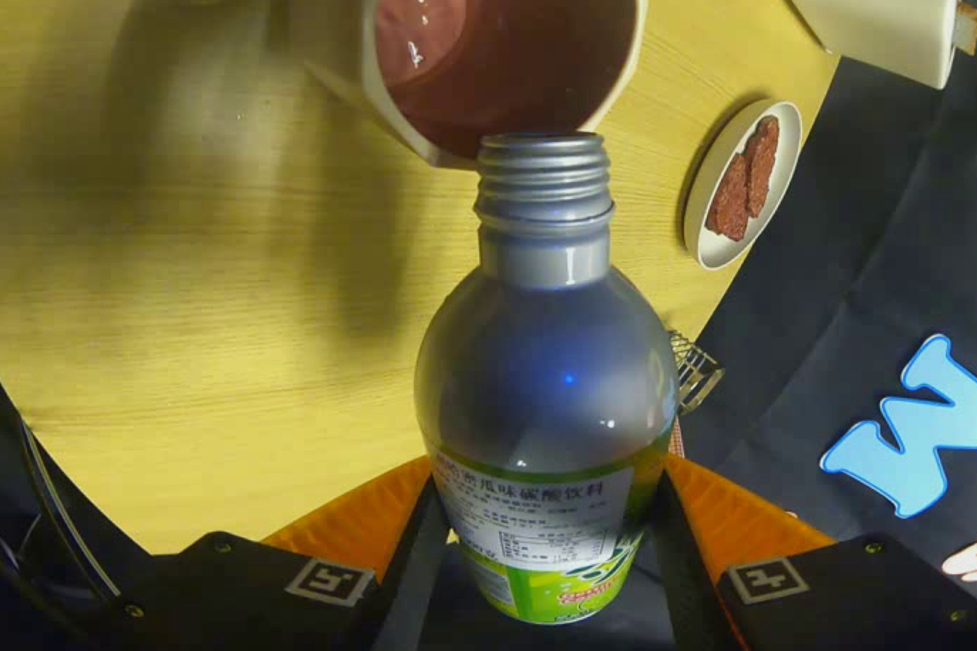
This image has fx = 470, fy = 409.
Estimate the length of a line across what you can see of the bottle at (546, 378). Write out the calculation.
True span ≈ 5.7 cm
Edges: (415, 378), (674, 378)
Apparent span = 674 − 415 = 259 px
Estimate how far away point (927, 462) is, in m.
0.528
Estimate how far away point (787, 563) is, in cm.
6.9
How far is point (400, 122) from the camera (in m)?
0.112
